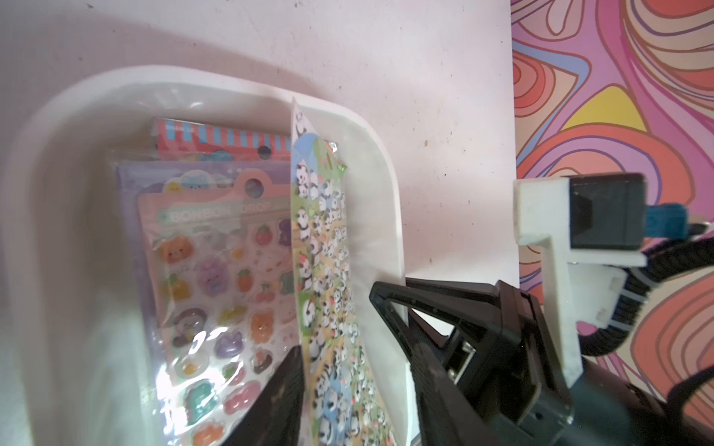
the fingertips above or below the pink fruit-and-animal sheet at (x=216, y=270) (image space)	Below.
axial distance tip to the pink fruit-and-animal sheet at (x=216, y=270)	1.3in.
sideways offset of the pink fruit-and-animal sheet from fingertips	2.6in to the left.
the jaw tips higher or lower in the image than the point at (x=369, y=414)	Higher.
